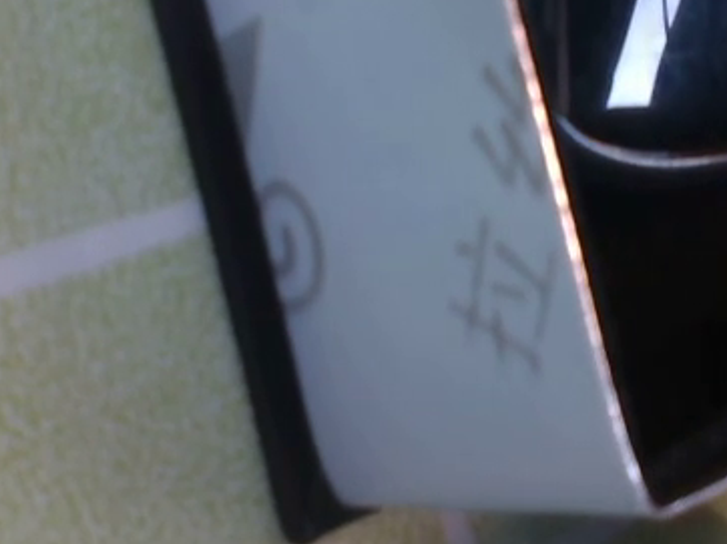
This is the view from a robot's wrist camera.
What depth does the camera see point (x=137, y=418) at? (in centimeters) Tell me briefly. -> Somewhere near 9.9 centimetres.
How far back from the lens is point (x=1, y=278)? (in centimeters) Tell me briefly. -> Somewhere near 9.5 centimetres.
What is the distance between the camera and point (x=37, y=406)? (in centimeters) Answer in a sentence. -> It's roughly 9.5 centimetres from the lens.
Can you tell how far point (x=97, y=426) is from the camera? (in centimeters) Tell me briefly. -> 9.7 centimetres.
Checking: how far is point (x=97, y=426) from point (x=37, y=406)? (in centimeters) Tell me briefly. -> About 0.5 centimetres.
